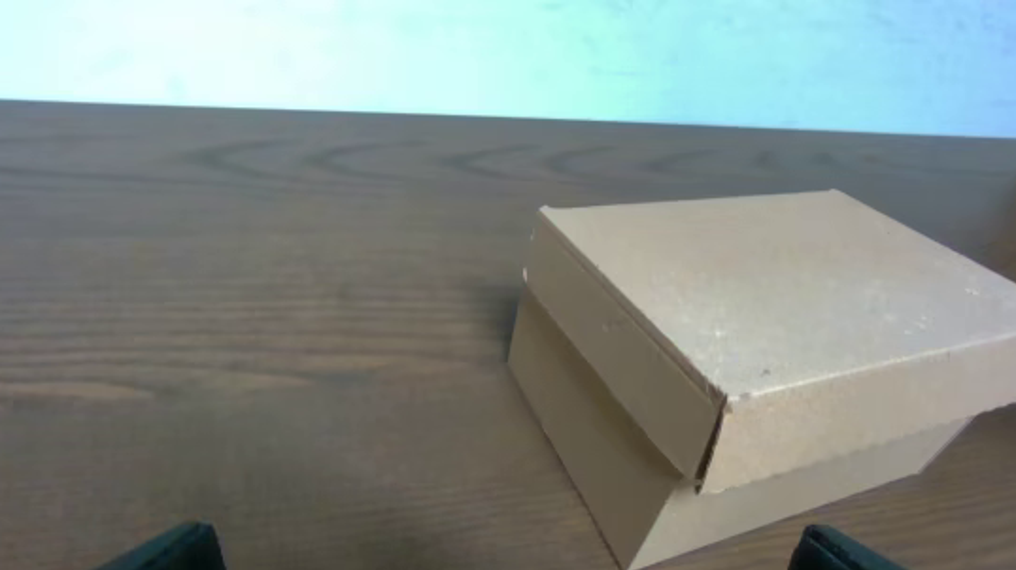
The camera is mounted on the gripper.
How long does the box measure from end to end?
8.5 inches.

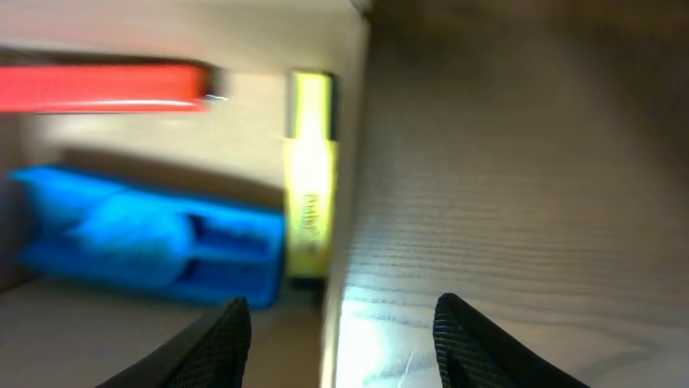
How long does the blue block measure from end to end?
5.7 inches.

